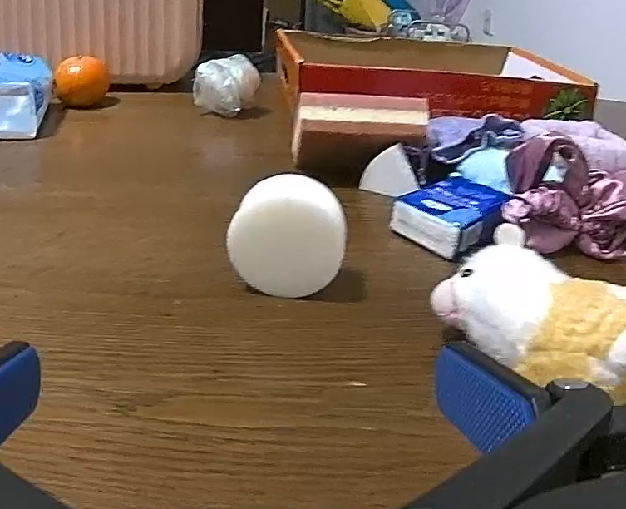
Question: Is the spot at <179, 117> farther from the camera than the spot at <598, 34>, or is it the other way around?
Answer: the spot at <598, 34>

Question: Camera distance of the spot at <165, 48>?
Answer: 26.7 inches

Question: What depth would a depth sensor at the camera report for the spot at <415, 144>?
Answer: 18.4 inches

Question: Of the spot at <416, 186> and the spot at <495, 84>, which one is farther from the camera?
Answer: the spot at <495, 84>

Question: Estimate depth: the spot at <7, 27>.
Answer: 25.0 inches

